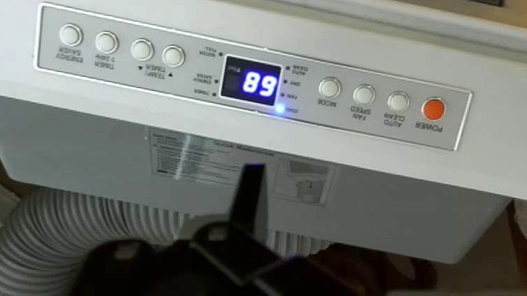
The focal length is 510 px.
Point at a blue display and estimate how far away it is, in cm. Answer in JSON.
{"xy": [249, 84], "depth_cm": 37.2}
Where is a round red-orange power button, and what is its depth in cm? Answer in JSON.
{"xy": [434, 106], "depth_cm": 37.3}
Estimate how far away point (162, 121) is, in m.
0.380
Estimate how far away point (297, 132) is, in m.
0.381
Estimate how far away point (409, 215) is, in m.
0.443
